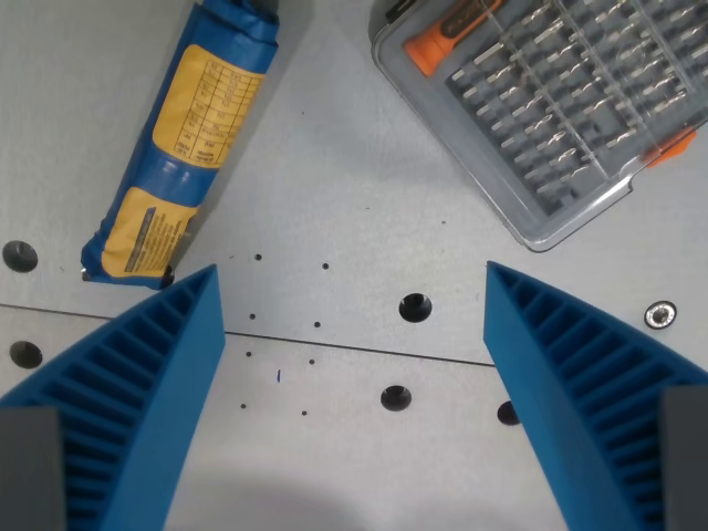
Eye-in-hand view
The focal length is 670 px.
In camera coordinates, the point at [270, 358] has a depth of 38.8 centimeters.
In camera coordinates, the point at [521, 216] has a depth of 33.3 centimeters.
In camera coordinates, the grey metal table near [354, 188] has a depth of 34.2 centimeters.
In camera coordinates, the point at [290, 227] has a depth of 35.2 centimeters.
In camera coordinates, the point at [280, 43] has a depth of 31.1 centimeters.
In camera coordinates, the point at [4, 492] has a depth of 8.5 centimeters.
